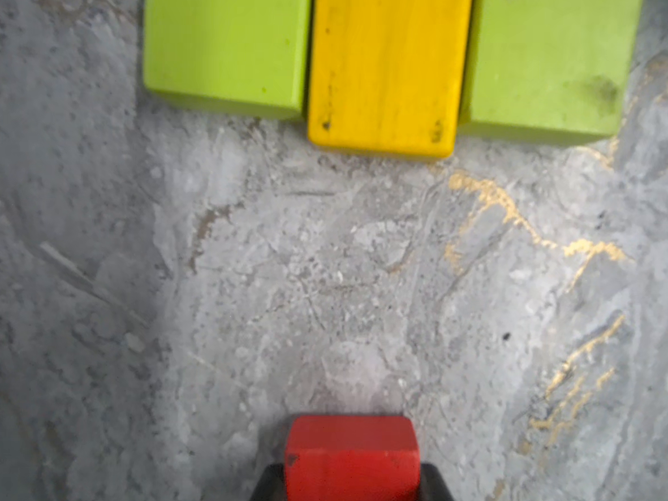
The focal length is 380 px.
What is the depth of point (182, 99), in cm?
7.7
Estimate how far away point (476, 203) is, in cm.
8.8
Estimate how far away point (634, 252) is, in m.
0.090
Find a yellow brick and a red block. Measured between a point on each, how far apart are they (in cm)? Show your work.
Yellow brick: at (391, 0), depth ≈ 7.1 cm
Red block: at (350, 457), depth ≈ 8.1 cm
Gap in the image plane ≈ 8.5 cm
Depth gap = 8.1 − 7.1 = 1.0 cm
Straight-line distance = √(gap in the image plane² + depth gap²) = √(8.5² + 1.0²) = 8.6 cm
